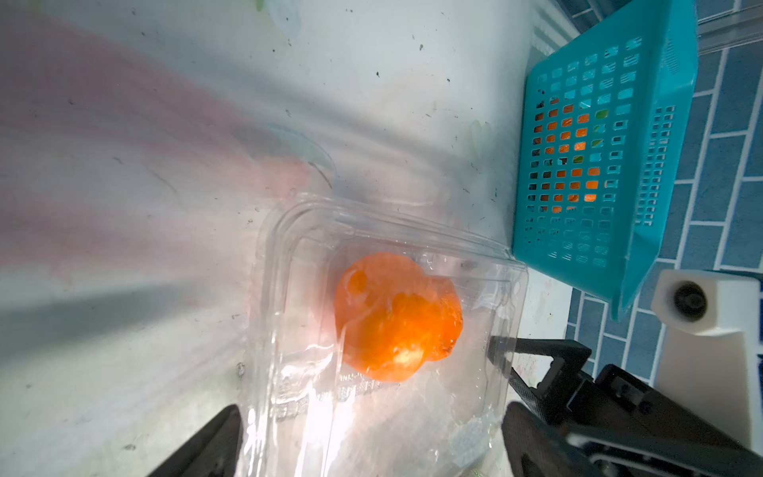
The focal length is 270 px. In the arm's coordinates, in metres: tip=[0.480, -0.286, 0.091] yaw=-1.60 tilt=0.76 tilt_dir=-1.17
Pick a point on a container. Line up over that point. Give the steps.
Container: at (390, 421)
Going straight down, the gripper lands at: (289, 334)
Gap right in the picture ≈ 0.079 m
Gap up in the picture ≈ -0.095 m
Picture right, in the arm's axes = (cos(yaw), sin(yaw)) = (cos(-1.60), sin(-1.60)) = (-0.029, -1.000)
Picture up, in the arm's axes = (-sin(yaw), cos(yaw)) = (1.000, -0.029)
Move = gap right × picture right + gap up × picture up = 0.079 × (-0.029, -1.000) + (-0.095) × (1.000, -0.029) = (-0.097, -0.076) m
Goal = tip + move = (0.480, -0.286) + (-0.097, -0.076) = (0.383, -0.362) m
Length of the move = √((-0.097)² + (-0.076)²) = 0.123 m
Lined up before the move (within 0.02 m)? 0.123 ≥ 0.02, so no
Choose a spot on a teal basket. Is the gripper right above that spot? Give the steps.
Teal basket: at (608, 95)
Going straight down, the gripper lands at: (289, 334)
Gap right in the picture ≈ 0.252 m
Gap up in the picture ≈ 0.150 m
Picture right, in the arm's axes = (cos(yaw), sin(yaw)) = (cos(-1.60), sin(-1.60)) = (-0.029, -1.000)
Picture up, in the arm's axes = (-sin(yaw), cos(yaw)) = (1.000, -0.029)
Move = gap right × picture right + gap up × picture up = 0.252 × (-0.029, -1.000) + 0.150 × (1.000, -0.029) = (0.143, -0.256) m
Goal = tip + move = (0.480, -0.286) + (0.143, -0.256) = (0.623, -0.542) m
Length of the move = √(0.143² + (-0.256)²) = 0.293 m
Lined up (within 0.02 m)? 0.293 ≥ 0.02, so no
